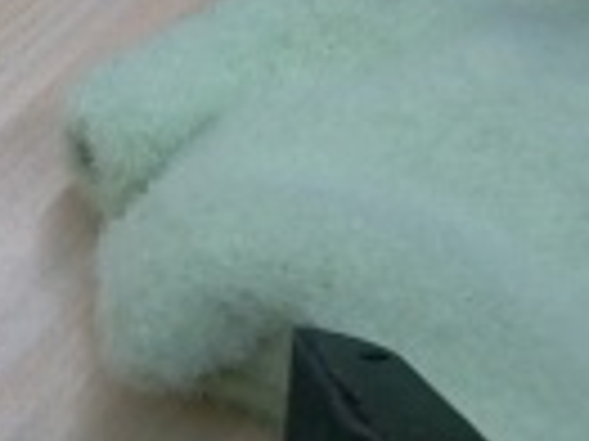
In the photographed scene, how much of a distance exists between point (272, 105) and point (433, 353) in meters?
0.041

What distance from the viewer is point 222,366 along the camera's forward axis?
0.103m

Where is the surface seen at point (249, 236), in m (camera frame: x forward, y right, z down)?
(0.107, -0.005, 0.002)

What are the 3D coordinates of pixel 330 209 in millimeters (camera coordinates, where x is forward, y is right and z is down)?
(111, 3, -1)

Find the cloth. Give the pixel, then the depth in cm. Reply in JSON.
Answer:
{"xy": [429, 137], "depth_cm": 12.6}

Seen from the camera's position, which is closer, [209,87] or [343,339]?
[343,339]

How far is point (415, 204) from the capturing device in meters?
0.118

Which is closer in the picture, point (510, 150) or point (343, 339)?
point (343, 339)

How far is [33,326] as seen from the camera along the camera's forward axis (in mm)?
126

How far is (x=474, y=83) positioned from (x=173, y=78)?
0.038m

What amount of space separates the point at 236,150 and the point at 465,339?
0.096ft

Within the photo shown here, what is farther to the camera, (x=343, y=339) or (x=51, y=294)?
(x=51, y=294)

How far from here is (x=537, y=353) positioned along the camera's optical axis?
0.331ft

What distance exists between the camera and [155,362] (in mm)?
107

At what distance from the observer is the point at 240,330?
0.343 ft

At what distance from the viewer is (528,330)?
0.337ft

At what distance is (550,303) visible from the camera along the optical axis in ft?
0.372

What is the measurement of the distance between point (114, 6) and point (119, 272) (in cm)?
6.9
